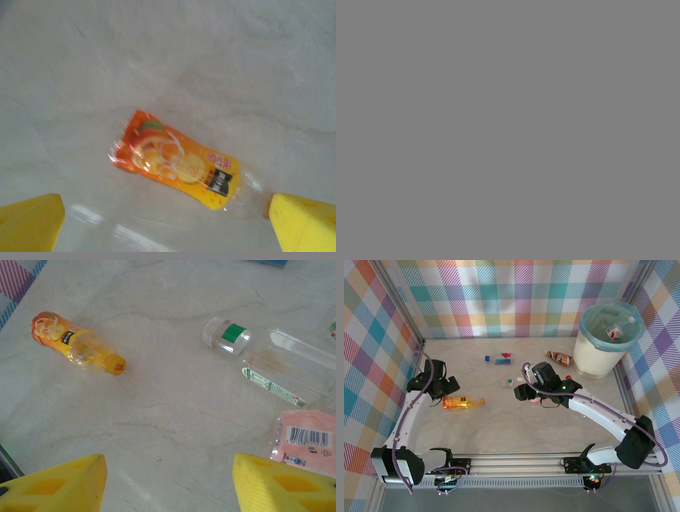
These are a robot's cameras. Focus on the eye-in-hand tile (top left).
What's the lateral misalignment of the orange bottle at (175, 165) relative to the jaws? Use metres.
right: 0.010
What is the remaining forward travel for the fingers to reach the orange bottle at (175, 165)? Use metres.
0.094
